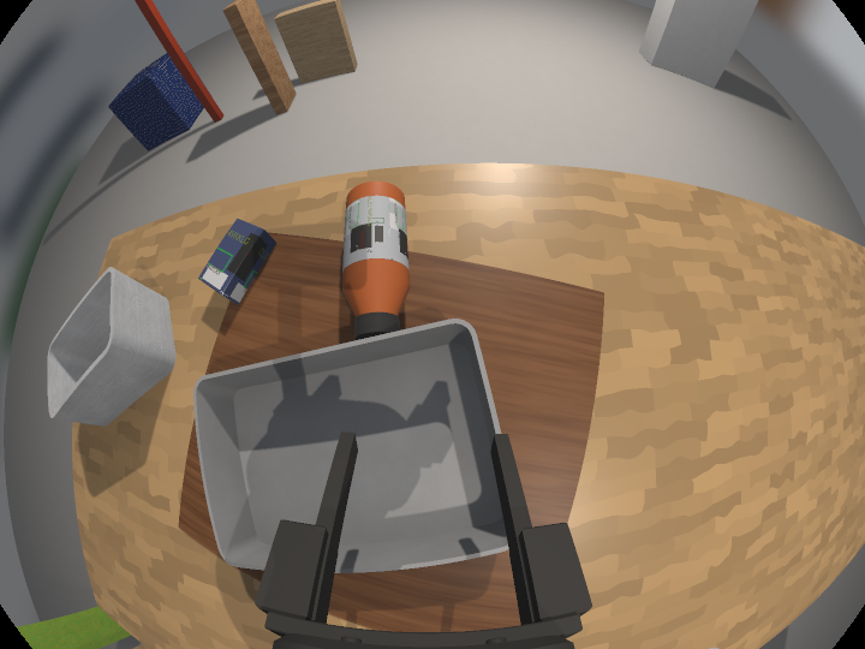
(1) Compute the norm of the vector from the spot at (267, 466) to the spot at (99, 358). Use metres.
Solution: 0.18 m
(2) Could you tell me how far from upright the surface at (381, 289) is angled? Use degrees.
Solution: 56°
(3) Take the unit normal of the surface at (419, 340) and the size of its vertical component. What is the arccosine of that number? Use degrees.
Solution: 90°
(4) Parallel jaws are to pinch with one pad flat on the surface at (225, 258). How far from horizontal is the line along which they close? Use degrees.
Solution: 90°
